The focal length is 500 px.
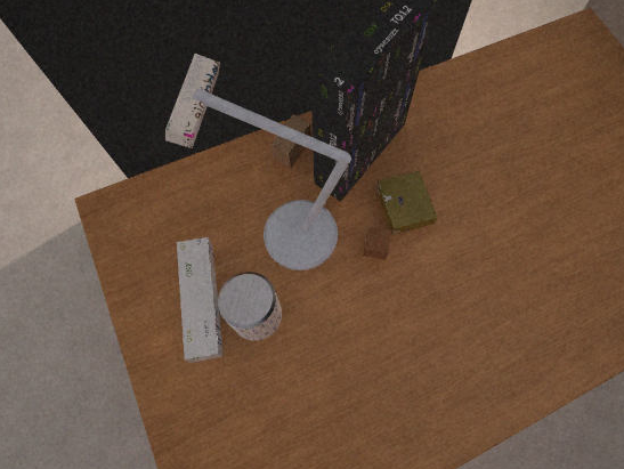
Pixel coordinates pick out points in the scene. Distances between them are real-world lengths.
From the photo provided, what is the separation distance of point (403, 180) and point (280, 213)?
205 mm

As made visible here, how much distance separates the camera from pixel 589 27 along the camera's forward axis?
0.937 m

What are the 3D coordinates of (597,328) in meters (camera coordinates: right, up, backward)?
(0.436, -0.143, -0.735)

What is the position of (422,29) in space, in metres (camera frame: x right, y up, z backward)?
(0.141, 0.262, -0.615)

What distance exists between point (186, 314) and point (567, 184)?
651mm

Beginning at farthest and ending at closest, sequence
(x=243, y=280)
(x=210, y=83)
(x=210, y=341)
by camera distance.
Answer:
1. (x=210, y=341)
2. (x=243, y=280)
3. (x=210, y=83)

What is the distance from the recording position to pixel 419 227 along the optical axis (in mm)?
796

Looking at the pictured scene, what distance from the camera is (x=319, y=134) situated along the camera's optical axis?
2.191 ft

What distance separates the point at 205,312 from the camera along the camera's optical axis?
72.3 centimetres

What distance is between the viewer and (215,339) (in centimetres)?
71.0

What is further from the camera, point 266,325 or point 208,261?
point 208,261

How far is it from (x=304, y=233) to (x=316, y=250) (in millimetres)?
33

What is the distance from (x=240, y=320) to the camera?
0.642m

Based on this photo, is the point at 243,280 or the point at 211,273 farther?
the point at 211,273

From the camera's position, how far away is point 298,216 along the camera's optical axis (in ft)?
2.590

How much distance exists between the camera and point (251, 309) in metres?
0.647

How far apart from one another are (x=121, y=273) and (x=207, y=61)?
0.411 metres
